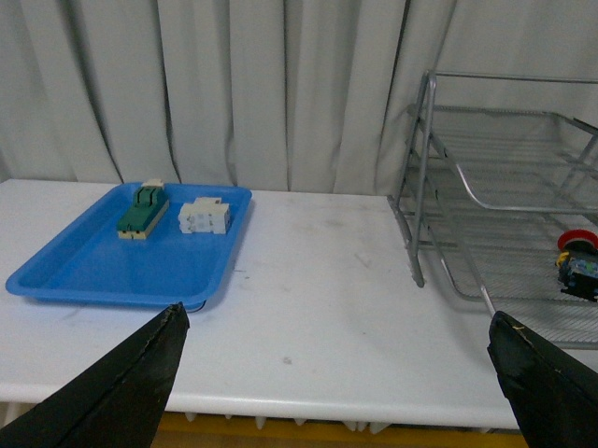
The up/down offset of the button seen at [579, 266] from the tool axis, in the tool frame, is 146 millimetres down.
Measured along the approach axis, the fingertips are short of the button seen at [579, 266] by 221 millimetres.
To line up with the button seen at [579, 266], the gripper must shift right.
